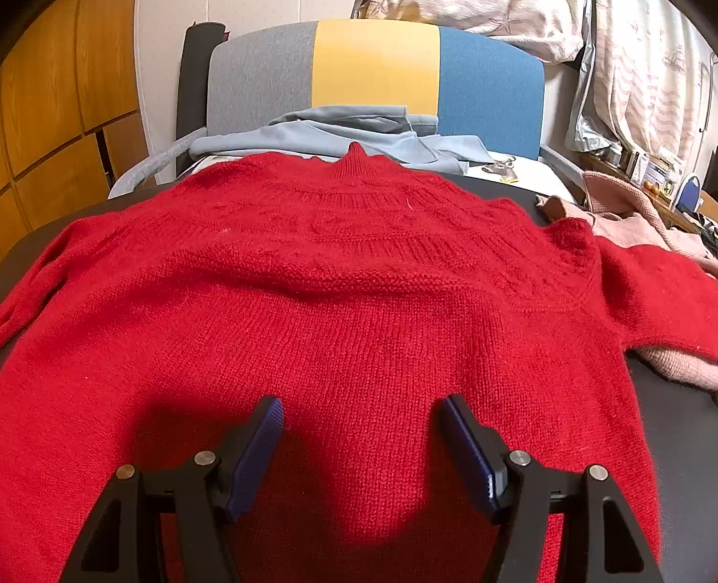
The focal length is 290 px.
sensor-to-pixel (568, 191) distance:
0.664 m
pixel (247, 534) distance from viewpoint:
0.072 m
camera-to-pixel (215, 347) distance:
0.123 m
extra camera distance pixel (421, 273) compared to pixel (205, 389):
0.041 m
